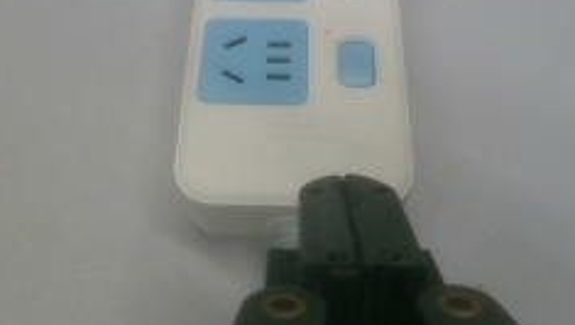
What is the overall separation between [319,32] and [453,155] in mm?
65

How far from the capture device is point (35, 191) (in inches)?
7.19

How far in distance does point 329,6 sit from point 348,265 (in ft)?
0.40

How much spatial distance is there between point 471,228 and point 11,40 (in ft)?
0.62

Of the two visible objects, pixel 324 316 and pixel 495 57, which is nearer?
pixel 324 316

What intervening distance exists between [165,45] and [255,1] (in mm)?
48

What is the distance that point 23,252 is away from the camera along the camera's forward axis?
0.567 feet

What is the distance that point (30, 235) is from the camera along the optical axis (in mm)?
175

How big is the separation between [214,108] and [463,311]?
110 mm

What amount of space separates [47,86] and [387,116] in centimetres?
12.8

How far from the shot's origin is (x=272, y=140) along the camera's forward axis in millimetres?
159

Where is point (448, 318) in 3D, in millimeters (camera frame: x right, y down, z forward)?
(21, 21, 69)

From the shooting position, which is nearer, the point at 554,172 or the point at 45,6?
the point at 554,172

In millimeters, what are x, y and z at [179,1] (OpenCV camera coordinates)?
(-44, -66, 222)

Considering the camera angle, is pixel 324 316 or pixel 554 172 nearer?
pixel 324 316

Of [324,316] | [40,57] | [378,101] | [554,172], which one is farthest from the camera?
[40,57]

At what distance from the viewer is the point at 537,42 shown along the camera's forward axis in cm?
21.5

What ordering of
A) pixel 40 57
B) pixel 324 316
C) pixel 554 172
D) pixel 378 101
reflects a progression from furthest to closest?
pixel 40 57 > pixel 554 172 > pixel 378 101 > pixel 324 316

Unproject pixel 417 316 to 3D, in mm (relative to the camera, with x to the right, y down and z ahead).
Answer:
(18, 21, 72)

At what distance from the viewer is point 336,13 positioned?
0.18 metres

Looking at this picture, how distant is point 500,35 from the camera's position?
0.22 meters

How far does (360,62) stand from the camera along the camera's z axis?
0.567 ft

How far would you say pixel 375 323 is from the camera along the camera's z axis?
8.1cm
